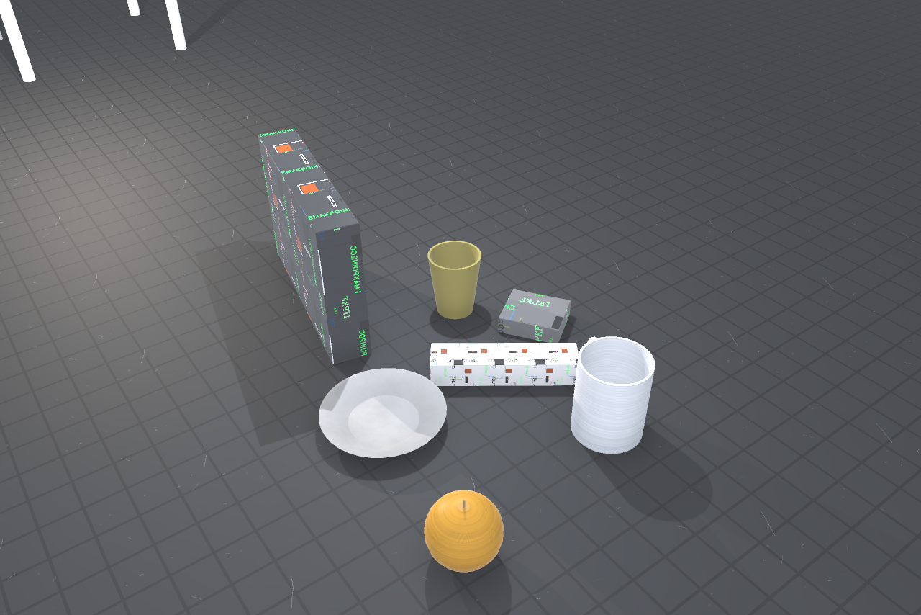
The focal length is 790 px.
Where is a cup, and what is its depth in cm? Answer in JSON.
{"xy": [455, 281], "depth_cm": 110.0}
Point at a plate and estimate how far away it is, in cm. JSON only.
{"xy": [382, 413], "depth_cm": 99.0}
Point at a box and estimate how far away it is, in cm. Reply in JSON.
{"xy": [534, 316], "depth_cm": 111.2}
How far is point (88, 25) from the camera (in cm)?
226.9
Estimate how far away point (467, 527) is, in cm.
76.9
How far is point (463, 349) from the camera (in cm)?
103.7
